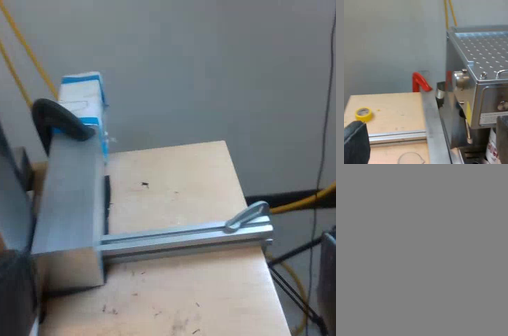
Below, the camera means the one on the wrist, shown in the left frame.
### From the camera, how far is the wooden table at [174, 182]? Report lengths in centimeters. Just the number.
72.6

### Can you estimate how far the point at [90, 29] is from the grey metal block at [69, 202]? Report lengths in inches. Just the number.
27.8

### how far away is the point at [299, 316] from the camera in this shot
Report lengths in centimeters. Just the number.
133.1

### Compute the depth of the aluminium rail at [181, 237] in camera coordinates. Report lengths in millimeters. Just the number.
595

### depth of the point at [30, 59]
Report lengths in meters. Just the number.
1.170

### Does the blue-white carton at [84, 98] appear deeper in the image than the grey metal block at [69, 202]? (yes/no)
yes

